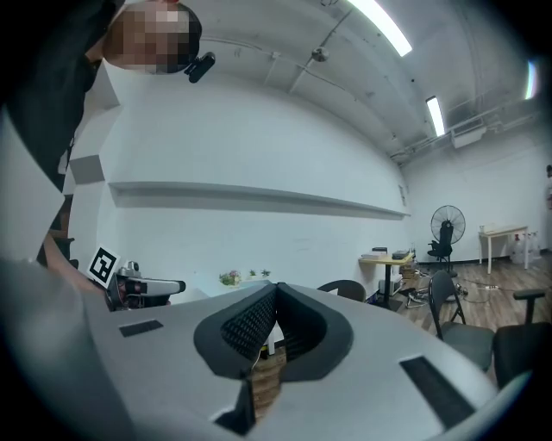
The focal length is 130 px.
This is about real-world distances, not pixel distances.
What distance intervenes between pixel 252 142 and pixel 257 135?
111 mm

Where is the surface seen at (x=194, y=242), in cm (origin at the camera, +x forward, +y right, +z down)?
(89.5, -62.7, 16.8)

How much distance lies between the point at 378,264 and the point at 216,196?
2.53m

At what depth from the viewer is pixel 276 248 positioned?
1.16 m

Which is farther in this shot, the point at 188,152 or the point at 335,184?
the point at 335,184

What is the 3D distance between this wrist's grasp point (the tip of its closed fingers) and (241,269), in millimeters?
999

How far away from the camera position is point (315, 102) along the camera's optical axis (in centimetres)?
161.8

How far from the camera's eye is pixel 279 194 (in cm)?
118.8

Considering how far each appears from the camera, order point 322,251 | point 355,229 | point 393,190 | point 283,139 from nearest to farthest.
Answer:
1. point 283,139
2. point 322,251
3. point 355,229
4. point 393,190

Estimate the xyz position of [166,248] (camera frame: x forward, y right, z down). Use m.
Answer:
(0.801, -0.824, 0.211)

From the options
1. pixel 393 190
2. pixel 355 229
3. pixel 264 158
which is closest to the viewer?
pixel 264 158

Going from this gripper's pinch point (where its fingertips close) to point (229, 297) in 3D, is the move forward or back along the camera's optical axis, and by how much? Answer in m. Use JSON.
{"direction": "back", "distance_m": 0.026}

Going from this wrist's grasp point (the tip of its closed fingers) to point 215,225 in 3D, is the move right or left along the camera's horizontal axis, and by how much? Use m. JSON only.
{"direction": "left", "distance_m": 0.482}

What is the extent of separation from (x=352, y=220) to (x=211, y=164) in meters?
1.78

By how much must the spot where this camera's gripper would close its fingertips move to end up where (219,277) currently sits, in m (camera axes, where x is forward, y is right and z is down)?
(0.782, -0.421, 0.377)

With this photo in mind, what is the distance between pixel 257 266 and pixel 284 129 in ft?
4.60

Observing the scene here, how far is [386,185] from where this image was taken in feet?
7.05

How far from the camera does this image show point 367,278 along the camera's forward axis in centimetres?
165.1

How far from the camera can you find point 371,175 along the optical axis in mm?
1889

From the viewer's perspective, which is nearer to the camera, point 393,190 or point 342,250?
point 342,250

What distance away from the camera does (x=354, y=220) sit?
66.51 inches

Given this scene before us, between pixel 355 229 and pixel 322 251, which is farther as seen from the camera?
pixel 355 229

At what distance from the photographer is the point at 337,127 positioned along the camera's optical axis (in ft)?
5.67

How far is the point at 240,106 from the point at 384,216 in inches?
115.60

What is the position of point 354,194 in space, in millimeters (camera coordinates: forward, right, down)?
(1544, 1021, -344)

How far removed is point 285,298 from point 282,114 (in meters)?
1.75

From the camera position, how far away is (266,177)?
105.4cm
